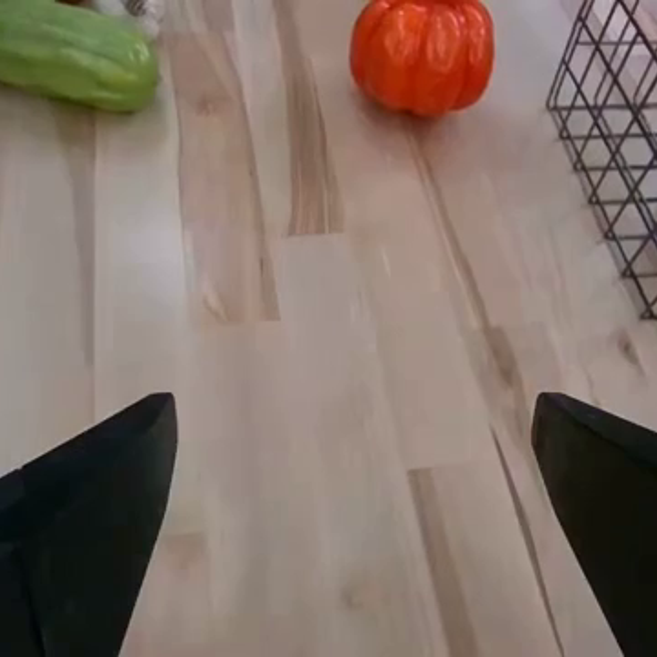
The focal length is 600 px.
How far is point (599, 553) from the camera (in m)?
0.088
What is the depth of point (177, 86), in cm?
35.6
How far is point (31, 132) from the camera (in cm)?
32.9
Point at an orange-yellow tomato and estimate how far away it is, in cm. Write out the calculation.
Position in the image: (420, 46)
Edge pixels: (351, 58), (491, 58)
Size in pixels = 491 - 351 = 140 px
Actual size ≈ 7.7 cm
Depth = focal length · actual size / size in pixels = 600 · 7.7 / 140 = 33.0 cm
